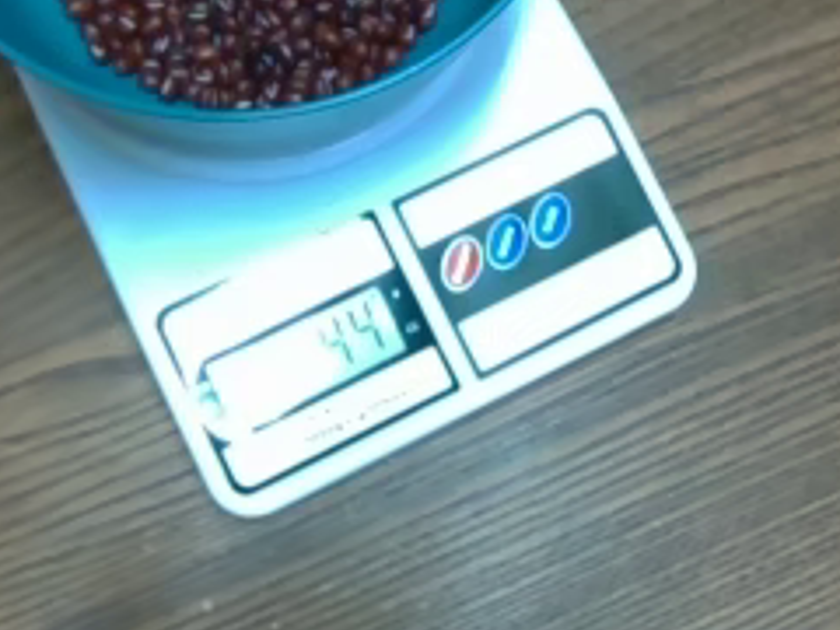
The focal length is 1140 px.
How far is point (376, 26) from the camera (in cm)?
31.2
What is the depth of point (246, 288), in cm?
31.5
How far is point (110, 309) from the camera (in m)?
0.333
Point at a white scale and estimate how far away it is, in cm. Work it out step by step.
Location: (369, 281)
Edges: (123, 307), (604, 88)
Apparent size = √((604 - 123)² + (307 - 88)²) = 529 px
Real size ≈ 15.1 cm
Distance = focal length · real size / apparent size = 1140 · 15.1 / 529 = 32.5 cm
